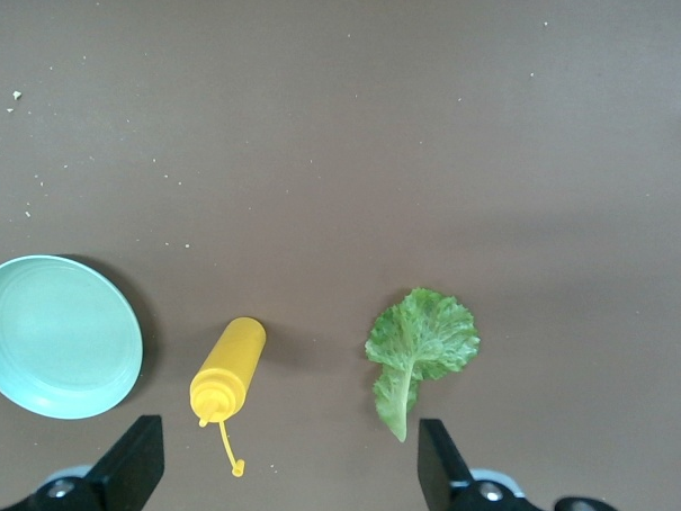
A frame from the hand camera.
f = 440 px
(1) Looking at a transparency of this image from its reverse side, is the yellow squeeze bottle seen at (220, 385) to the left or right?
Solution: Right
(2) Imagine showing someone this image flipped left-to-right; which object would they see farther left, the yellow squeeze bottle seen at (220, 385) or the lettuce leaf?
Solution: The lettuce leaf
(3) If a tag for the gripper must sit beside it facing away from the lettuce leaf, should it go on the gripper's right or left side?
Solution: Left
